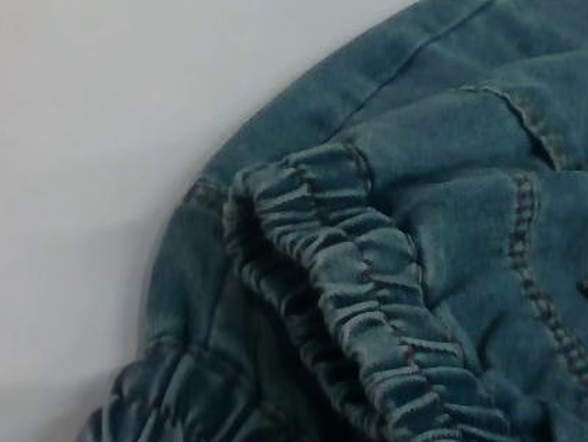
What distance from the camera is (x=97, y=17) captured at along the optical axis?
0.32 m

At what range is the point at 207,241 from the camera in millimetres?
260

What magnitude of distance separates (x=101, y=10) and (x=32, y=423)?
166mm

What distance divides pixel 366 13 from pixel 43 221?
178 mm

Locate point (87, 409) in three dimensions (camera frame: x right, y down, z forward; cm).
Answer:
(-5.6, 5.1, 22.5)

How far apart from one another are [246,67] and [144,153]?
0.06 m

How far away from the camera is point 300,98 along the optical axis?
12.34 inches

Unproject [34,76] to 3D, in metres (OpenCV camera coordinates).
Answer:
(-0.089, -0.049, 0.289)

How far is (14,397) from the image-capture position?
0.722 feet

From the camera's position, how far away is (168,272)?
25.3cm

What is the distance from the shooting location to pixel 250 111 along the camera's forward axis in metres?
0.31

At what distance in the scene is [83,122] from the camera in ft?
0.93

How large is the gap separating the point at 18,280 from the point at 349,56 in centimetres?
15.9

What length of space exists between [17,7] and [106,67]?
40mm

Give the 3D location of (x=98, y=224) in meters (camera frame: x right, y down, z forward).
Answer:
(-0.060, 0.001, 0.261)

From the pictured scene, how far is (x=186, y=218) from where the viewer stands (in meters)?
0.26

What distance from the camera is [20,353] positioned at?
0.23 metres

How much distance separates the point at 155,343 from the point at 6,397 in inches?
1.66
